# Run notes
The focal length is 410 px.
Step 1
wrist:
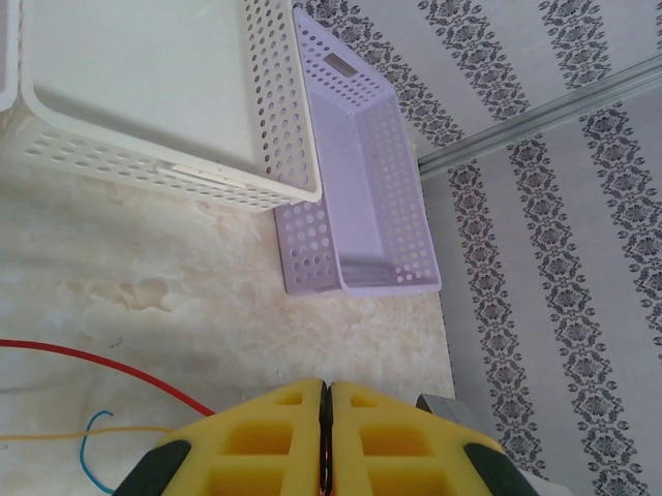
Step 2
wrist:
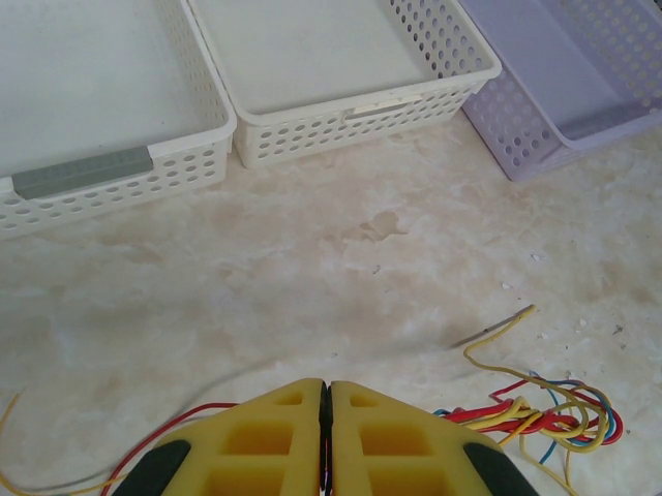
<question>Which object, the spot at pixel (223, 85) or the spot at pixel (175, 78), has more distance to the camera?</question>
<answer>The spot at pixel (175, 78).</answer>
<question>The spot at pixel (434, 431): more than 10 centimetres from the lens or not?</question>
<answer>No.</answer>
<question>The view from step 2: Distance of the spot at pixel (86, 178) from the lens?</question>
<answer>25.6 centimetres.</answer>
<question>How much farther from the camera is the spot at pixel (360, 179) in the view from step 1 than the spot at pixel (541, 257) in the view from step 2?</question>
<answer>24.9 centimetres.</answer>
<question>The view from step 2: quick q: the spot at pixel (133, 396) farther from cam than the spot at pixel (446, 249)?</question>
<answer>No.</answer>
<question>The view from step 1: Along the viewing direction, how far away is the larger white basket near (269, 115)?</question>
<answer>45.4 centimetres.</answer>
